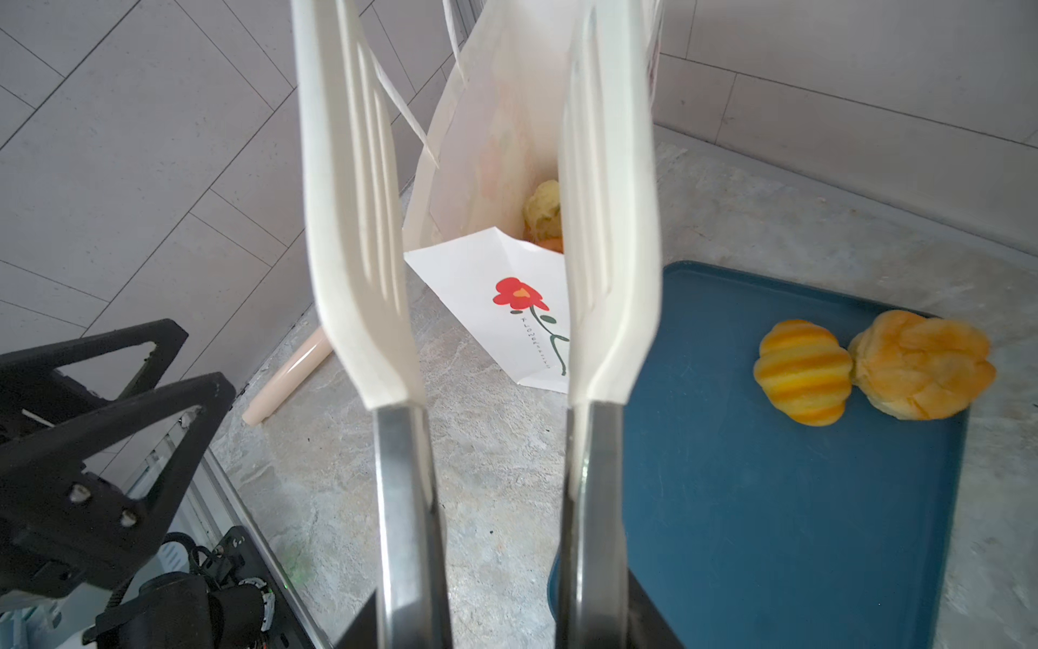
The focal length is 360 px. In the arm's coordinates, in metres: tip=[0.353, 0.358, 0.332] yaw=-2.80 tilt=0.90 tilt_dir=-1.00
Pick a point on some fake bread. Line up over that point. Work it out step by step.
Fake bread: at (802, 370)
Going straight down, the gripper lands at: (583, 525)
Gap right in the picture ≈ 0.199 m
Gap up in the picture ≈ 0.113 m
Picture right, in the arm's axes = (cos(yaw), sin(yaw)) = (cos(-2.80), sin(-2.80)) = (-0.942, -0.335)
Picture up, in the arm's axes = (-sin(yaw), cos(yaw)) = (0.335, -0.942)
Move = gap right × picture right + gap up × picture up = 0.199 × (-0.942, -0.335) + 0.113 × (0.335, -0.942) = (-0.150, -0.173) m
Goal = tip + move = (0.353, 0.358) + (-0.150, -0.173) = (0.203, 0.185) m
Length of the move = √((-0.150)² + (-0.173)²) = 0.229 m
Already lined up (within 0.02 m)? 0.229 ≥ 0.02, so no
